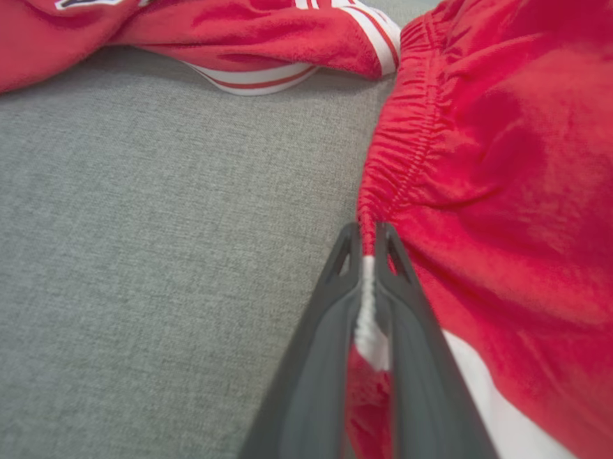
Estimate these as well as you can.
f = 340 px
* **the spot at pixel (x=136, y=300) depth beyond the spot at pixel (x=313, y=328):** 52 mm
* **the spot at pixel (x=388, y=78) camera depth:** 185 mm
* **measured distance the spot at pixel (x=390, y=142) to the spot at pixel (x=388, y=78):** 68 mm
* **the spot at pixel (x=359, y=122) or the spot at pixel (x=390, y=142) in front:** the spot at pixel (x=390, y=142)
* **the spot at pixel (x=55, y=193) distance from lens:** 142 mm
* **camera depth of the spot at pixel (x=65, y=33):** 155 mm
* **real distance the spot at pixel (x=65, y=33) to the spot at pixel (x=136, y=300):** 124 mm
